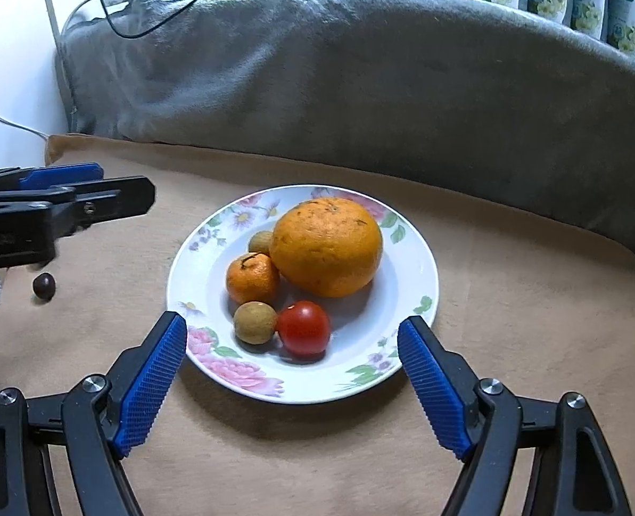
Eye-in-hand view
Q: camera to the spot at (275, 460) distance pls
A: approximately 15.7cm
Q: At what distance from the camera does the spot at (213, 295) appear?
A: approximately 21.8cm
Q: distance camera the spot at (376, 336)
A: approximately 19.5cm
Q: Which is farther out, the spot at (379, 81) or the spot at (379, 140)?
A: the spot at (379, 140)
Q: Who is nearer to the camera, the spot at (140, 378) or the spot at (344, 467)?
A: the spot at (140, 378)
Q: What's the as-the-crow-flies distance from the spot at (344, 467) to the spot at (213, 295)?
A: approximately 14.1cm
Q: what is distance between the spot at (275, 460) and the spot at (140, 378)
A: approximately 11.7cm
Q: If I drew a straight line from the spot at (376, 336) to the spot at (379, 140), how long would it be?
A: approximately 16.7cm
